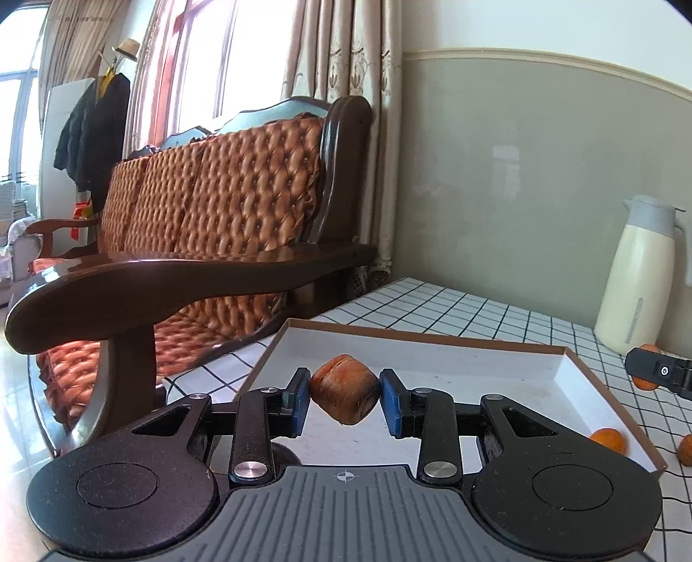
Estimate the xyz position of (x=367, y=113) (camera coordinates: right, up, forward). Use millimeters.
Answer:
(49, 416, 640)

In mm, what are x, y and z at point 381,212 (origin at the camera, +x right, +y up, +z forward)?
(81, 196, 714)

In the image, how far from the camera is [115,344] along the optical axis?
30.0 centimetres

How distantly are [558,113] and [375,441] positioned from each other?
2.237 ft

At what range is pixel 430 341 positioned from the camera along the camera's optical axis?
33.0 centimetres

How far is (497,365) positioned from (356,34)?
79.1cm

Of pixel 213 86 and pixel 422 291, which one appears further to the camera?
pixel 213 86

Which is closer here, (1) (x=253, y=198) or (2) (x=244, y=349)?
(2) (x=244, y=349)

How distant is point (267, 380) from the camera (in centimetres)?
26.8

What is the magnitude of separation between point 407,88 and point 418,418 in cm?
77.8

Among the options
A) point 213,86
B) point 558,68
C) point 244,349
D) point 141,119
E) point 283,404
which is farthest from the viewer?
point 141,119

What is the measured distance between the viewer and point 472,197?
0.632 meters

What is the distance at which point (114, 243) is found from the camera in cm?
120.3

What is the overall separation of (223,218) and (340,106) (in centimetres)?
38.9

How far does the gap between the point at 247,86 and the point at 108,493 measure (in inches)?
55.59

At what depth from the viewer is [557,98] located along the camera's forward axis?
0.463 m

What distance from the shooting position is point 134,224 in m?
1.083

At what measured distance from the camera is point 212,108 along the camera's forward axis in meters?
1.196

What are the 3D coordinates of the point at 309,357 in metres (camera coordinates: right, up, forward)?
(-0.039, -0.063, 0.341)

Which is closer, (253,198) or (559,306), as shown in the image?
(559,306)

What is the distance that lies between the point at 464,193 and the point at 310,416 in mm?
577

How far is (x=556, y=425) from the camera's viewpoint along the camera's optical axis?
0.070m

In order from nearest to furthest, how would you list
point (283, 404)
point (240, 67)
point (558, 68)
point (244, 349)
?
point (283, 404) → point (244, 349) → point (558, 68) → point (240, 67)
